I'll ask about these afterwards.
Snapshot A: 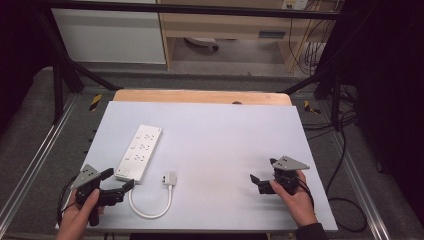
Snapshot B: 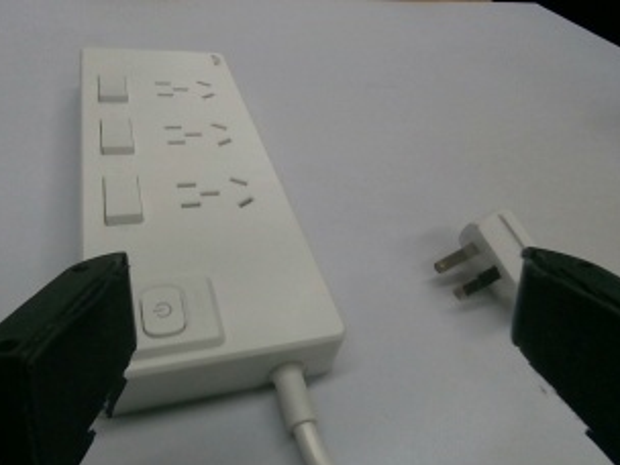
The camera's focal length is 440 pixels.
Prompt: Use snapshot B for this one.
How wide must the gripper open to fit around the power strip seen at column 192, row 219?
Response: 8.4 cm.

